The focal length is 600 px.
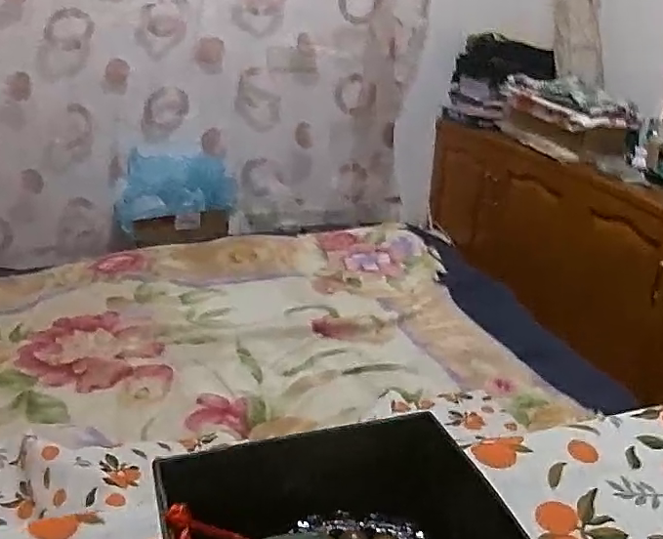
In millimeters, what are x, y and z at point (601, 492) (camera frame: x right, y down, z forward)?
(161, 120, 308)

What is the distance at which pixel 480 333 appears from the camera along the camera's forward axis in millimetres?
1119

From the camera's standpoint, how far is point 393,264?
54.18 inches

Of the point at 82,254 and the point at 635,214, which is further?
the point at 82,254

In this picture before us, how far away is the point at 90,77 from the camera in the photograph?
1758 mm

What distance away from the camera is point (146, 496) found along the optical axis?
0.597 m

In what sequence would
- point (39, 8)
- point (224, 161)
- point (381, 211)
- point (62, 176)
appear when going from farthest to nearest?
point (381, 211), point (224, 161), point (62, 176), point (39, 8)

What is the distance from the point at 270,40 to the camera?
1.937 metres

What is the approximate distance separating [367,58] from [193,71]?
1.935ft

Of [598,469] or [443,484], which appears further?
[598,469]

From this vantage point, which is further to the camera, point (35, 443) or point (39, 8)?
point (39, 8)

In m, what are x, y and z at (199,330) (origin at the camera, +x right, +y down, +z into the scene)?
(-0.233, 0.105, 1.046)

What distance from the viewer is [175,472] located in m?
0.222

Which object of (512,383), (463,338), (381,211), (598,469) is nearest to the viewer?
(598,469)

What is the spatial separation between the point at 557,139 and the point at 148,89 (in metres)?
1.275

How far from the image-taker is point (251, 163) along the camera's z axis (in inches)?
80.92

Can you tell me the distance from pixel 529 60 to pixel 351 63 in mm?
633

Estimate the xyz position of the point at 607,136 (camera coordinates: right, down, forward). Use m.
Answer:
(0.825, -0.446, 1.666)

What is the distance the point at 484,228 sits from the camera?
209.1cm

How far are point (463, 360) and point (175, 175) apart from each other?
1272 millimetres

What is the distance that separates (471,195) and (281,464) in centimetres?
201.4

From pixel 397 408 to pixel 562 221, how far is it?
3.726 feet

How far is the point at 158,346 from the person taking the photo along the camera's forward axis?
0.986 m
